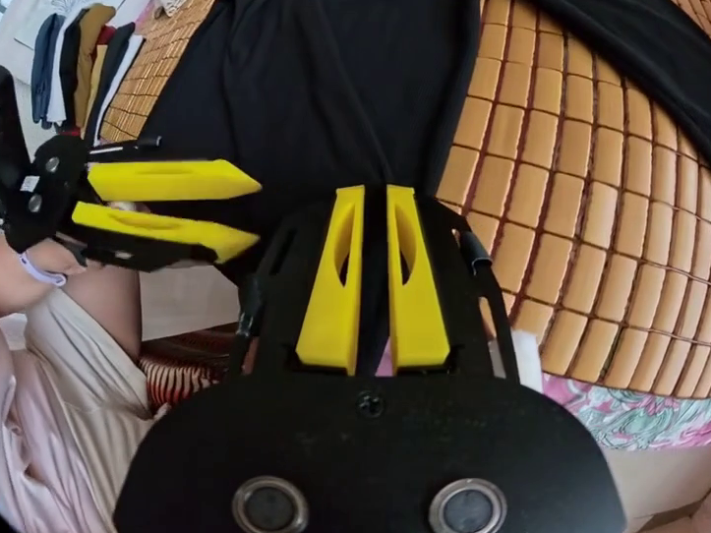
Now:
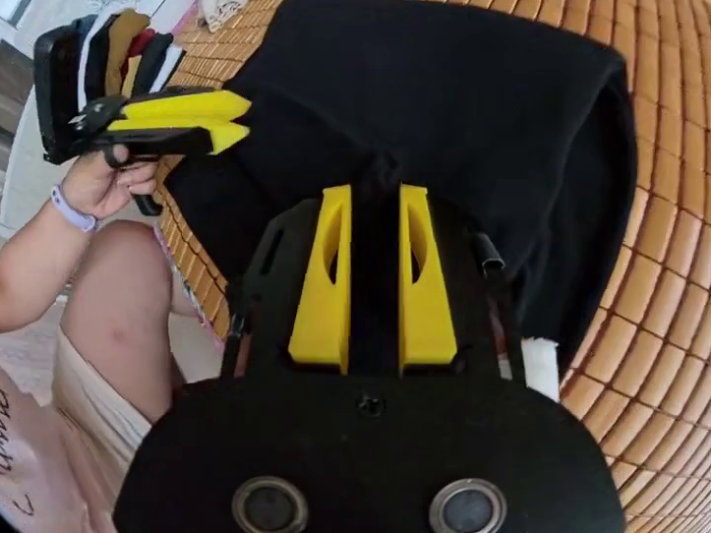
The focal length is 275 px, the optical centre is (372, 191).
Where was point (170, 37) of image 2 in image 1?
[132, 27]
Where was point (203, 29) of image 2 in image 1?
[160, 18]
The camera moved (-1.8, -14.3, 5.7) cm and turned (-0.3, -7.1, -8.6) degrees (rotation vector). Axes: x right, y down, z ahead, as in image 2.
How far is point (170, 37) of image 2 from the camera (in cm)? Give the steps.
In image 1: (132, 27)
Lens distortion: too large to triangulate
Estimated depth ≈ 43.7 cm
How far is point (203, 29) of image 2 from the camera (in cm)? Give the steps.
In image 1: (160, 18)
Lens distortion: too large to triangulate
Estimated depth ≈ 49.7 cm
